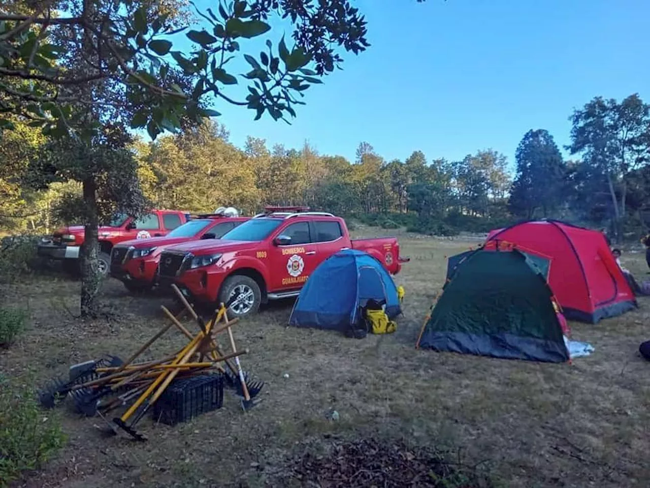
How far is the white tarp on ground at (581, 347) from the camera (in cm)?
591.8
